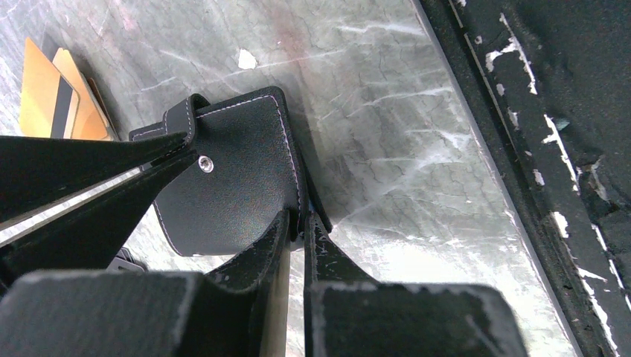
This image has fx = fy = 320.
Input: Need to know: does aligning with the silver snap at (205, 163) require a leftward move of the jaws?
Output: yes
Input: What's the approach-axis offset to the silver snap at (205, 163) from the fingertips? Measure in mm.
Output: 26 mm
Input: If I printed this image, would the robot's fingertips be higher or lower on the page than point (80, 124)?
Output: lower
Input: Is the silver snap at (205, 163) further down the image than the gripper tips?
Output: no
